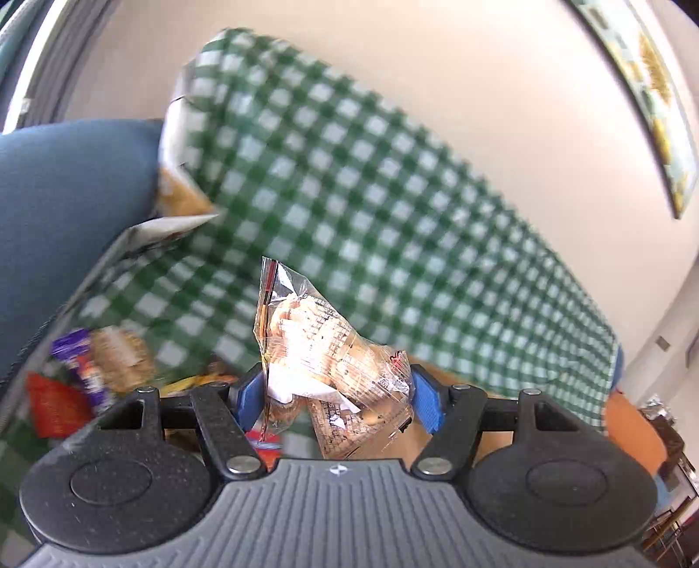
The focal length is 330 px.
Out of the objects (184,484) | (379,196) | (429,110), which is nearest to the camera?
(184,484)

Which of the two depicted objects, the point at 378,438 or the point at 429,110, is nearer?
the point at 378,438

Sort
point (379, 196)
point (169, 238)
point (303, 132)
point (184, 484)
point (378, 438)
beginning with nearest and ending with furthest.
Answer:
1. point (184, 484)
2. point (378, 438)
3. point (169, 238)
4. point (303, 132)
5. point (379, 196)

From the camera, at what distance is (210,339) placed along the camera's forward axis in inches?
16.75

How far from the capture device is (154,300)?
0.412 meters

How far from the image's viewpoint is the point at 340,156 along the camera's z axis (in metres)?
0.552

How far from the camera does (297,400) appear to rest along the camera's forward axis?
133 millimetres

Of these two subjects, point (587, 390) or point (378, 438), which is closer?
point (378, 438)

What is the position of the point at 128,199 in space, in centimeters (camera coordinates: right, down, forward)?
(-27.2, -11.8, 34.1)

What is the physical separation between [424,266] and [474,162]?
34.0 centimetres

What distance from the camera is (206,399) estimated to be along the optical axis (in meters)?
0.087

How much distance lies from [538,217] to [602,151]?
0.386m

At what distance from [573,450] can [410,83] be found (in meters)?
0.790

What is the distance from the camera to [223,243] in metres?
0.519

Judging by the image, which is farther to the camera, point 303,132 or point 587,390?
point 587,390

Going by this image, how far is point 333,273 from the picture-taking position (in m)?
0.580

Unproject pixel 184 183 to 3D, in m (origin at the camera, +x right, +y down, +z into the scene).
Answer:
(-0.226, -0.157, 0.416)

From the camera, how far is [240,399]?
98 millimetres

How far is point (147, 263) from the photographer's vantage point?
1.469 ft

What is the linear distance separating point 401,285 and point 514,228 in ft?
1.094

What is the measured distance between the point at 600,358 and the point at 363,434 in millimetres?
1355

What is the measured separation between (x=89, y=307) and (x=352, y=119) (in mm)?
521

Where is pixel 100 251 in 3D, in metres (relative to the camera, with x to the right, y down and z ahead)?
(-0.269, -0.046, 0.291)
